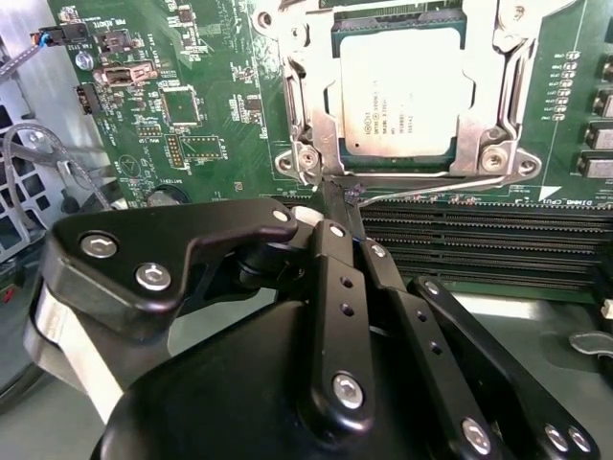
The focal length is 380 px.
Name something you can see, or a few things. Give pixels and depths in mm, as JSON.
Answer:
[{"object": "cpu", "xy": [407, 91], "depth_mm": 129}, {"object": "thin metal lever", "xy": [432, 192], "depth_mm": 151}, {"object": "cover", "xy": [308, 96], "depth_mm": 140}]

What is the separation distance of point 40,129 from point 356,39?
181mm

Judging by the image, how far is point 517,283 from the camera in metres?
0.160

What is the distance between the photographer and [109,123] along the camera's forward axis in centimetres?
18.1

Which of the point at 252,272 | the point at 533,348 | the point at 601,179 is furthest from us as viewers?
the point at 533,348

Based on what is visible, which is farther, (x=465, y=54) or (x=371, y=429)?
(x=465, y=54)

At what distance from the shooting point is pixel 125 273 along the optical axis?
0.233ft

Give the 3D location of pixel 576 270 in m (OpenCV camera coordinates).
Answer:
(0.108, 0.017, 0.150)

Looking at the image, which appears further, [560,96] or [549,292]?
[549,292]

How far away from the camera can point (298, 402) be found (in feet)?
0.209

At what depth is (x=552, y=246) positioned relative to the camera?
0.148 m

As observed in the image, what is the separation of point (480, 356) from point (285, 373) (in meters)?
0.056

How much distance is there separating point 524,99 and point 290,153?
8.7cm

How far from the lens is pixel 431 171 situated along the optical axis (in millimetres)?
144

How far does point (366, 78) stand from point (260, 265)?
0.074 meters

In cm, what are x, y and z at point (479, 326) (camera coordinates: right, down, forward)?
(5.0, 2.8, 10.8)

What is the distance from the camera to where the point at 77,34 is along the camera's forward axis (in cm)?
15.5

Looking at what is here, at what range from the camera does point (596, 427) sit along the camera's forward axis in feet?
0.416
